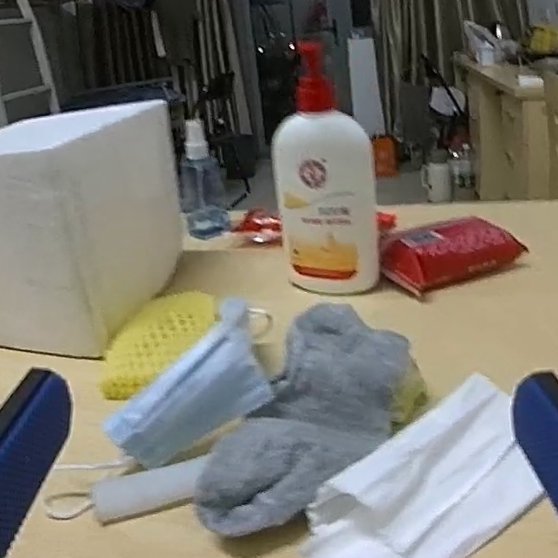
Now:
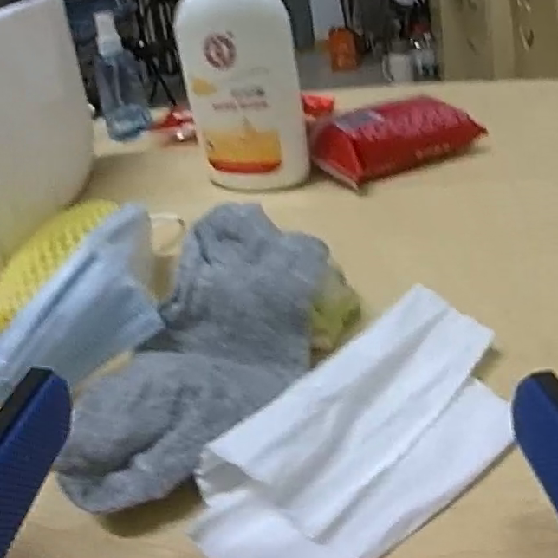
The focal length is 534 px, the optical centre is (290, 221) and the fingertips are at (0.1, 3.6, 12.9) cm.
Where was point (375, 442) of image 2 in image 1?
[446, 485]
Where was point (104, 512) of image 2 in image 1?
[233, 535]
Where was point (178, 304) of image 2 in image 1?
[285, 381]
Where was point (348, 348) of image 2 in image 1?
[425, 417]
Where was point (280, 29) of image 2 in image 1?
[365, 158]
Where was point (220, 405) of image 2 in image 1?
[328, 456]
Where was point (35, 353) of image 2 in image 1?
[168, 411]
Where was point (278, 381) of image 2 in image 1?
[368, 443]
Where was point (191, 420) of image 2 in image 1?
[305, 467]
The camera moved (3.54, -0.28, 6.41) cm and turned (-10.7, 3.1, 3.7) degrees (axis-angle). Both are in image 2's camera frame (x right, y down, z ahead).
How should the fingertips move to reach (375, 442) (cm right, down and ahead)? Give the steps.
Match in image 1: (446, 485)
Lens distortion: too large to triangulate
Estimated depth ≈ 17.3 cm
Right of the camera ≈ 2.9 cm
Down from the camera ≈ 7.7 cm
From the fingertips = (right, down, depth) - fingertips = (2.9, 7.7, 17.3) - (0.1, 3.6, 12.9) = (2.8, 4.1, 4.4) cm
Between the fingers? no
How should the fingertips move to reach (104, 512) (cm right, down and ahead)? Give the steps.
Match in image 1: (233, 535)
Lens distortion: too large to triangulate
Estimated depth ≈ 15.4 cm
Right of the camera ≈ -6.4 cm
Down from the camera ≈ 9.9 cm
From the fingertips = (right, down, depth) - fingertips = (-6.4, 9.9, 15.4) - (0.1, 3.6, 12.9) = (-6.5, 6.3, 2.5) cm
Between the fingers? no
